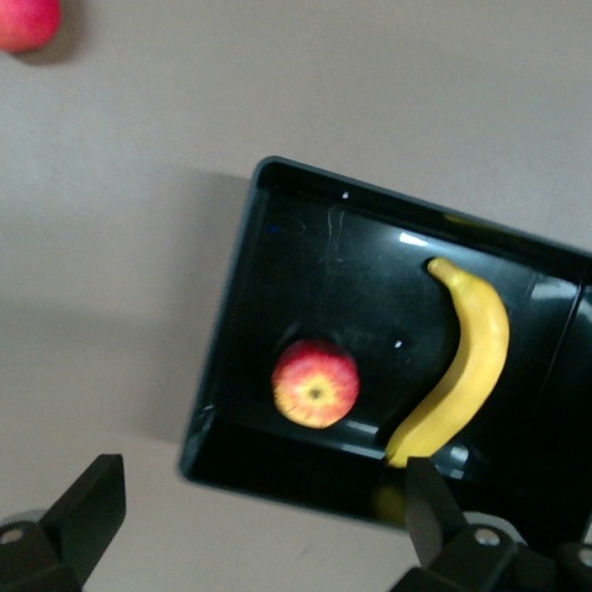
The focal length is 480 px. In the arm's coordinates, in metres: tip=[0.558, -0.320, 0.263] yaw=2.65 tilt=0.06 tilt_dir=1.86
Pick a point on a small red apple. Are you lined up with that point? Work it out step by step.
Small red apple: at (313, 376)
Where the gripper would land: (270, 330)
Offset right in the picture ≈ 0.033 m
Offset up in the picture ≈ -0.025 m
Picture right, in the arm's axes = (cos(yaw), sin(yaw)) = (cos(2.65), sin(2.65)) = (-0.882, 0.472)
Picture up, in the arm's axes = (-sin(yaw), cos(yaw)) = (-0.472, -0.882)
Move = offset right × picture right + offset up × picture up = 0.033 × (-0.882, 0.472) + (-0.025) × (-0.472, -0.882) = (-0.017, 0.038) m
New position = tip + move = (0.558, -0.320) + (-0.017, 0.038) = (0.541, -0.282) m
Distance to move = √((-0.017)² + 0.038²) = 0.042 m
Lined up (within 0.02 m)? 0.042 ≥ 0.02, so no
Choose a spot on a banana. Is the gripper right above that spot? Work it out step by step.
Banana: at (465, 387)
Where the gripper would land: (270, 330)
Offset right in the picture ≈ 0.165 m
Offset up in the picture ≈ -0.047 m
Picture right, in the arm's axes = (cos(yaw), sin(yaw)) = (cos(2.65), sin(2.65)) = (-0.882, 0.472)
Picture up, in the arm's axes = (-sin(yaw), cos(yaw)) = (-0.472, -0.882)
Move = offset right × picture right + offset up × picture up = 0.165 × (-0.882, 0.472) + (-0.047) × (-0.472, -0.882) = (-0.123, 0.119) m
New position = tip + move = (0.558, -0.320) + (-0.123, 0.119) = (0.435, -0.201) m
Distance to move = √((-0.123)² + 0.119²) = 0.171 m
Lined up (within 0.02 m)? 0.171 ≥ 0.02, so no
